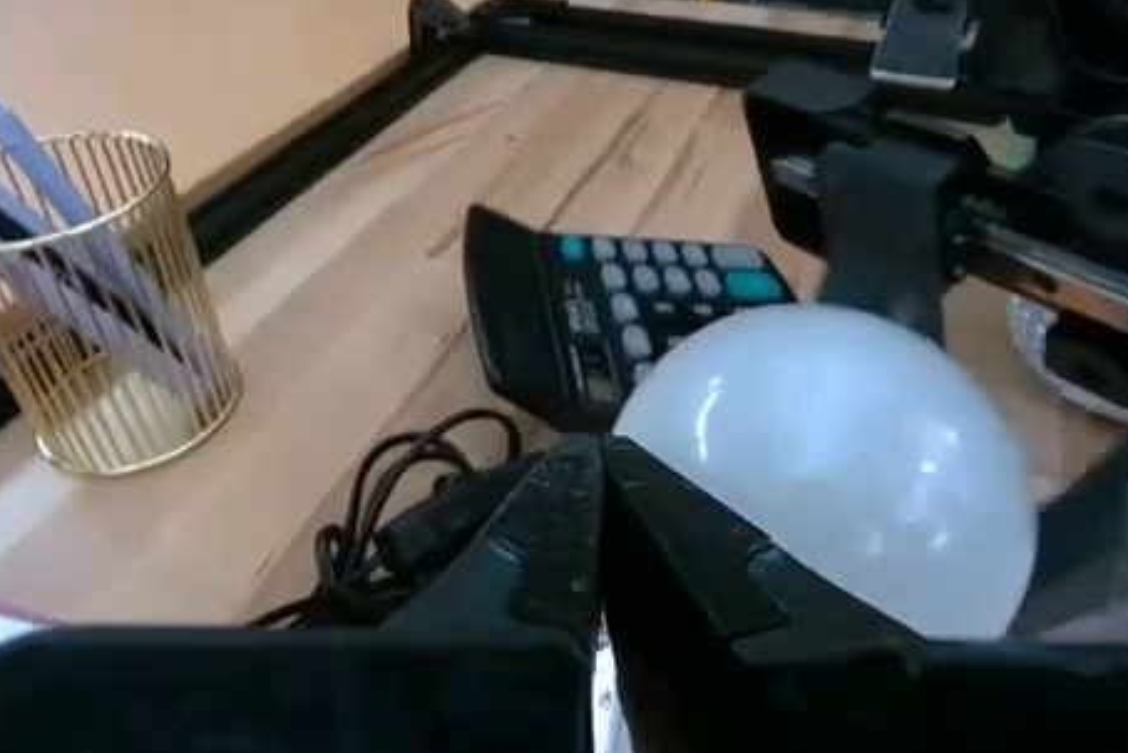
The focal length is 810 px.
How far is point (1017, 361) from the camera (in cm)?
31.7
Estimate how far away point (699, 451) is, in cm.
12.0
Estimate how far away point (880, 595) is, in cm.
11.1
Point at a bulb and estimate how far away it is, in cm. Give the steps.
Pixel: (806, 408)
Opposite edges: (696, 333), (1030, 567)
Span in pixels = sqrt((1030 - 696)**2 + (567 - 333)**2) = 408 px
True span ~ 6.0 cm
Depth = focal length * true span / span in pixels = 810 * 6.0 / 408 = 11.9 cm
